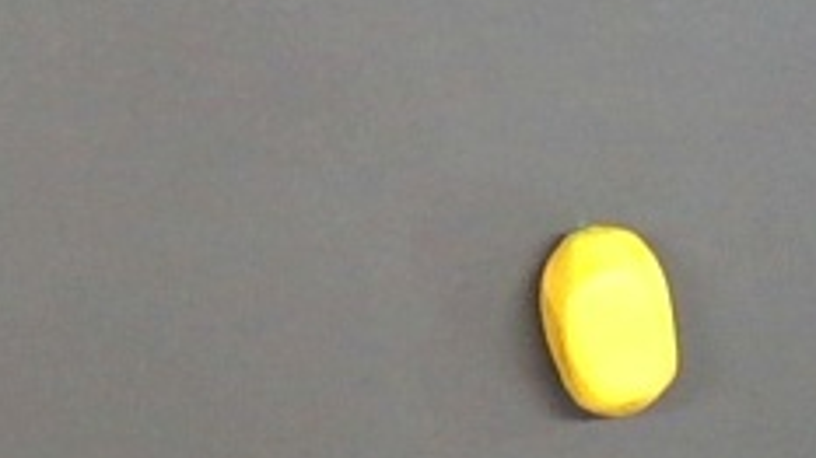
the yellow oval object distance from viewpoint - 21.7 inches
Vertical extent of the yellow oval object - 1.5 inches
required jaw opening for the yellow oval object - 2.1 inches
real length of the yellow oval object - 3.2 inches
